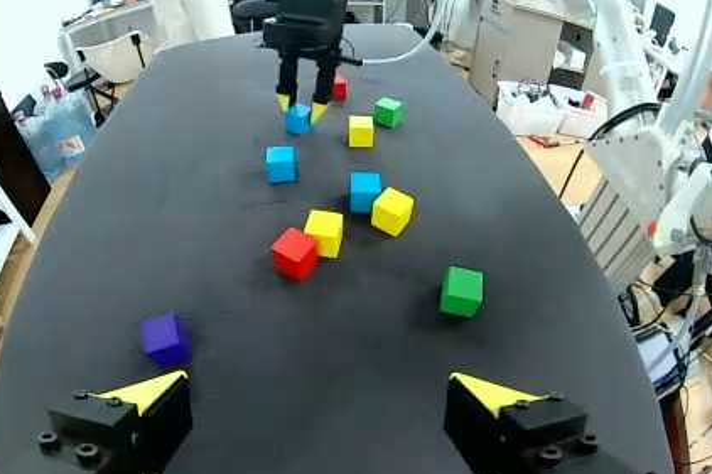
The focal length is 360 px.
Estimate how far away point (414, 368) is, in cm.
26.3
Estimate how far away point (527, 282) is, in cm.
30.5
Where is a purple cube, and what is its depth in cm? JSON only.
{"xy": [167, 346], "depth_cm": 25.0}
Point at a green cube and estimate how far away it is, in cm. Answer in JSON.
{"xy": [463, 284], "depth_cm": 27.6}
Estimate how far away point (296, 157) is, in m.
0.435
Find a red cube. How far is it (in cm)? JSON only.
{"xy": [294, 250], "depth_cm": 30.5}
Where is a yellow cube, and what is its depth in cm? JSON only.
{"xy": [324, 225], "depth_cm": 32.1}
